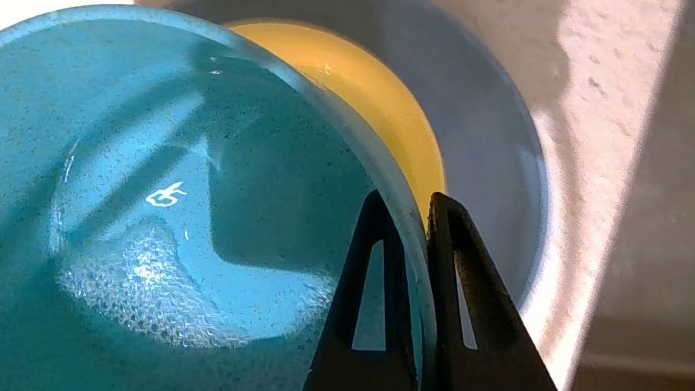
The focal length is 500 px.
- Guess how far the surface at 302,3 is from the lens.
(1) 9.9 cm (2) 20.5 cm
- (2)
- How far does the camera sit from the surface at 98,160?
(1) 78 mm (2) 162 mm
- (2)
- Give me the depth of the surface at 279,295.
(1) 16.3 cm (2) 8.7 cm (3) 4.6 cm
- (1)
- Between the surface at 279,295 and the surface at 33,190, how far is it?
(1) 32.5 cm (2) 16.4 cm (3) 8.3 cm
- (3)
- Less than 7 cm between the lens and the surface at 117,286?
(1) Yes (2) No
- (2)
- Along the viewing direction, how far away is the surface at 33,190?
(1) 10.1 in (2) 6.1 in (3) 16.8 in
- (2)
